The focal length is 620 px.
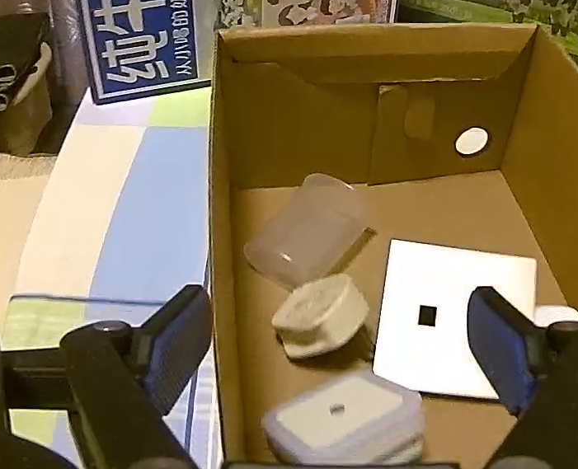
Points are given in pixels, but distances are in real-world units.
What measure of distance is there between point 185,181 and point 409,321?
7.86 inches

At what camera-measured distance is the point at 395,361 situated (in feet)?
1.08

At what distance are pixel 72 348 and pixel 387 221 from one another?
342mm

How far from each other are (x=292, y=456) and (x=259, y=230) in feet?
0.61

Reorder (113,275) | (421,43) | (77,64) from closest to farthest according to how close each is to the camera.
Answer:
(421,43)
(113,275)
(77,64)

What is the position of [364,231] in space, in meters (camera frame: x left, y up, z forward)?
(-0.048, 0.002, 0.400)

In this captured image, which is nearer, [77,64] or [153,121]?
[153,121]

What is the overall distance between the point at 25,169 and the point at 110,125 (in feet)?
1.44

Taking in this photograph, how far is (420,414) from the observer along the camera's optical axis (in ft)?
0.89

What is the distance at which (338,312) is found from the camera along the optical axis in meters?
0.32

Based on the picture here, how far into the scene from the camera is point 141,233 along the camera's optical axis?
1.358 feet

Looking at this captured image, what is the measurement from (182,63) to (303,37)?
0.18 metres

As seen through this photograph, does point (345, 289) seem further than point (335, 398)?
Yes

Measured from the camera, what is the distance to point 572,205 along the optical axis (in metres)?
0.35

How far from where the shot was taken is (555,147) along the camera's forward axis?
364 mm

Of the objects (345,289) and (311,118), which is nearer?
(345,289)

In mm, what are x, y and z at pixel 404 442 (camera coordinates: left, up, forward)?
(-50, -95, 265)

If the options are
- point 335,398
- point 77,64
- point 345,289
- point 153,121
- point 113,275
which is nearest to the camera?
point 335,398

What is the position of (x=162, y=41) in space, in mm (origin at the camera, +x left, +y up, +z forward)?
(105, 154, 479)

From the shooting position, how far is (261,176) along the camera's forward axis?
0.43 meters

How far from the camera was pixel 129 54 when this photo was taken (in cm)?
47.9

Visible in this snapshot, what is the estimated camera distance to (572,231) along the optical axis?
353mm

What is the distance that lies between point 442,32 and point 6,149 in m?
1.24
